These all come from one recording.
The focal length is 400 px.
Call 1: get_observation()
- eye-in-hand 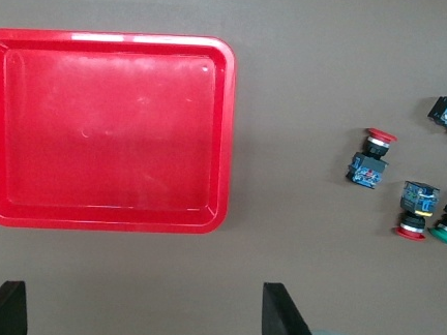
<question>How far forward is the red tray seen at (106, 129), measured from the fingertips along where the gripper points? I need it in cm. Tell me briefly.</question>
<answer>39.5 centimetres from the fingertips.</answer>
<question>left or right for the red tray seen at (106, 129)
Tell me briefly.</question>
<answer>Easy: left.</answer>
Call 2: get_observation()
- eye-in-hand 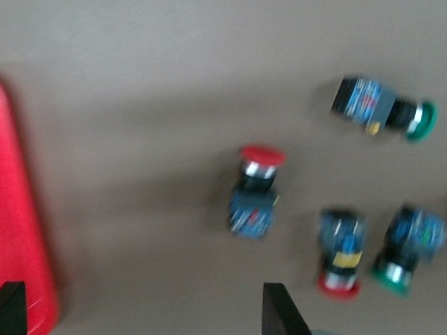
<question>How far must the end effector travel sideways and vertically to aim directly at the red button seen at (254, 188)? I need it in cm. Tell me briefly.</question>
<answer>Just 8.5 centimetres to the right and 0.2 centimetres up.</answer>
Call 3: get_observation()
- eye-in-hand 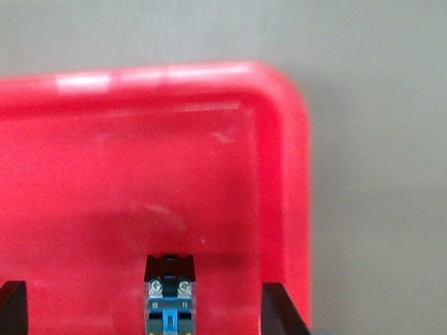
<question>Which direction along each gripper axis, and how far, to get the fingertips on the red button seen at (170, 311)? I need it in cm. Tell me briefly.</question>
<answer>1.0 centimetres to the right, 4.0 centimetres down and 5.7 centimetres forward in the gripper frame.</answer>
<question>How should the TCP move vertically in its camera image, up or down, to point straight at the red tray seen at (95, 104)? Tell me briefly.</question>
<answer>Up from the camera's view.</answer>
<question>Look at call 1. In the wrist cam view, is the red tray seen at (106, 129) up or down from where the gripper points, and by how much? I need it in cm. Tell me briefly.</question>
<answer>You need 4.2 centimetres up.</answer>
